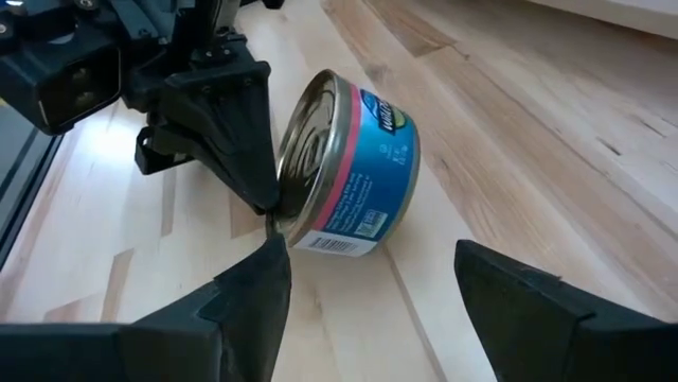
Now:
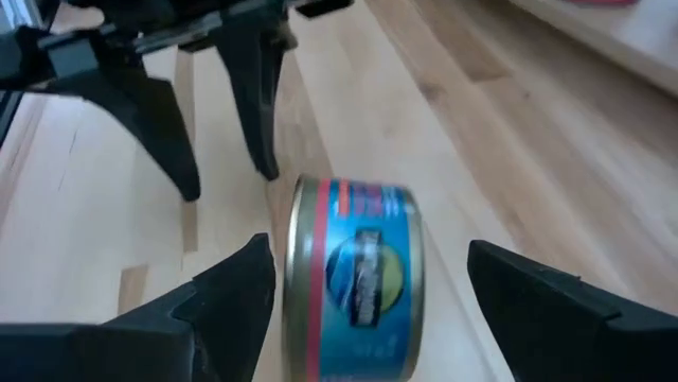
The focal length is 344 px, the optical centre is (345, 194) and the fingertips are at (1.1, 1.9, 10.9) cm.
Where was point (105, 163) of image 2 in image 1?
[111, 180]
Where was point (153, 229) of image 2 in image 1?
[139, 223]
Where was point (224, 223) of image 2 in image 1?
[193, 210]
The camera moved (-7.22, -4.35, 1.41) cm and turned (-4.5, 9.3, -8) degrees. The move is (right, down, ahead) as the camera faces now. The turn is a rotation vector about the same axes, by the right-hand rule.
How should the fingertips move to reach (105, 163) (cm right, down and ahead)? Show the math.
Same point in image 1: (111, 180)
Lens distortion: small
Corrected for the turn = (111, 180) rotated by (4.5, -9.3, 8) degrees = (22, 107)
Disparity in x = 22 − 105 = -83 px
Pixels from centre = 22 − 345 = -323 px
Depth = (focal length × move right − pixels from centre × move ahead) ÷ disparity = (344 × (-7.22) − (-323) × 1.41) ÷ (-83) = (-2483.68 − (-455.43)) ÷ (-83) = -2028.25 ÷ (-83) = 24.4 cm
Right of the camera ≈ -17.3 cm
Down from the camera ≈ -2.2 cm
Offset = (right, down, depth) − fingertips = (-17.3, -2.2, 24.4) − (1.1, 1.9, 10.9) = (-18.4, -4.1, 13.5) cm
Between the fingers? no
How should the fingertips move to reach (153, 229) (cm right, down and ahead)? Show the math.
Same point in image 1: (139, 223)
Lens distortion: small
Corrected for the turn = (139, 223) rotated by (4.5, -9.3, 8) degrees = (54, 161)
Disparity in x = 54 − 153 = -99 px
Pixels from centre = 54 − 345 = -291 px
Depth = (focal length × move right − pixels from centre × move ahead) ÷ disparity = (344 × (-7.22) − (-291) × 1.41) ÷ (-99) = (-2483.68 − (-410.31)) ÷ (-99) = -2073.37 ÷ (-99) = 20.9 cm
Right of the camera ≈ -11.8 cm
Down from the camera ≈ 2.2 cm
Offset = (right, down, depth) − fingertips = (-11.8, 2.2, 20.9) − (1.1, 1.9, 10.9) = (-12.9, 0.3, 10.0) cm
Between the fingers? no
